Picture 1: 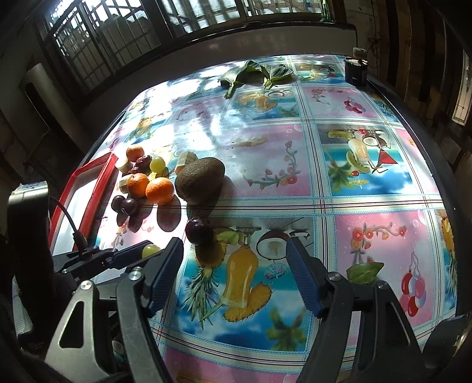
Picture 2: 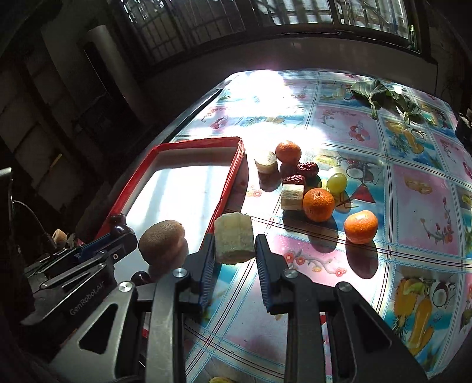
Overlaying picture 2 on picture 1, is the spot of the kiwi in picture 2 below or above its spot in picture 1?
below
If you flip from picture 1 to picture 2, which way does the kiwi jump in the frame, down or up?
down
